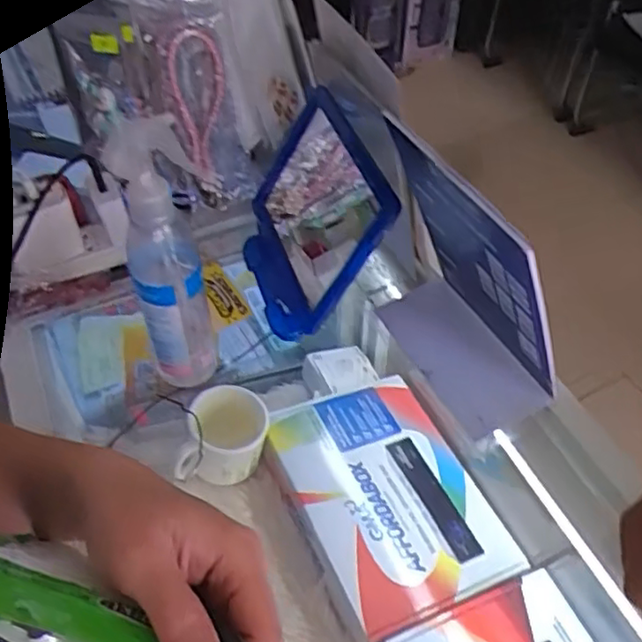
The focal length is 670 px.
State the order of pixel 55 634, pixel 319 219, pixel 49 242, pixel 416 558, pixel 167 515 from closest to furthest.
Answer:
pixel 55 634 < pixel 167 515 < pixel 49 242 < pixel 416 558 < pixel 319 219

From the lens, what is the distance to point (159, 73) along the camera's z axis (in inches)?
21.98

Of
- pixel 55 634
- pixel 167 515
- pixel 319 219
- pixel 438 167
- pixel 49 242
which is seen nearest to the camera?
pixel 55 634

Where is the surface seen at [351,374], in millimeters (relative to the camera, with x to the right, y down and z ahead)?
(38, 66, 830)

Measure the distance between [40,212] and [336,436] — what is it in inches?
15.25

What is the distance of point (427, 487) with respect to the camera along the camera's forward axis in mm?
703

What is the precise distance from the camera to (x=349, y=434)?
2.463 ft

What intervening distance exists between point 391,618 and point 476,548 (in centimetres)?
10.8

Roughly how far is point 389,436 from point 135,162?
0.45 metres

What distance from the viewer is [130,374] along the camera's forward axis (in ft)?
2.50

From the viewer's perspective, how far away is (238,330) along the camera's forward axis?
2.957 feet

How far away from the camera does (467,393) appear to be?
53.2cm

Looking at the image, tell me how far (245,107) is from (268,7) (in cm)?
8.8

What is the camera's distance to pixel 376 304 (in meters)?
0.60

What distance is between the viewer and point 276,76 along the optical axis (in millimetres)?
629

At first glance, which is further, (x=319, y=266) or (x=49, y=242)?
(x=319, y=266)

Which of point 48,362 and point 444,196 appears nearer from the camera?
point 444,196

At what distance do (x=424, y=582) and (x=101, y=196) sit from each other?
0.46m

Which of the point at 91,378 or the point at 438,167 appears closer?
the point at 438,167

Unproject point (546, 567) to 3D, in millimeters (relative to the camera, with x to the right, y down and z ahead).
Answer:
(214, 234, 638)

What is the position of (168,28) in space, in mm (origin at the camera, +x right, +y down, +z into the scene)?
(-124, -238, 546)

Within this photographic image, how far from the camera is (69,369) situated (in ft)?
2.62

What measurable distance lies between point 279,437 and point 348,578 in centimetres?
16.5
